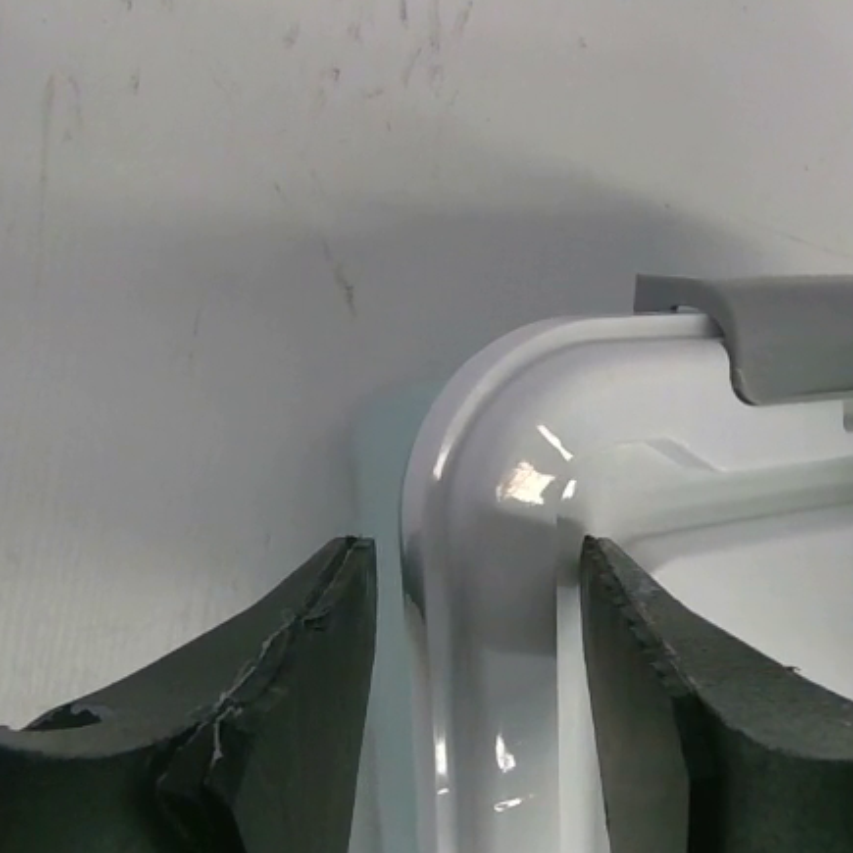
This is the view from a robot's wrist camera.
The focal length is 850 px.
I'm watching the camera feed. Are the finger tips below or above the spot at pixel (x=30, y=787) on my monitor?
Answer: Above
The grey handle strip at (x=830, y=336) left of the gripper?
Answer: No
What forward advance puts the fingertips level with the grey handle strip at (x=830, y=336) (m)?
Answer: ~0.033 meters
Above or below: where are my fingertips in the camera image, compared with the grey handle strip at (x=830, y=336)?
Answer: Below
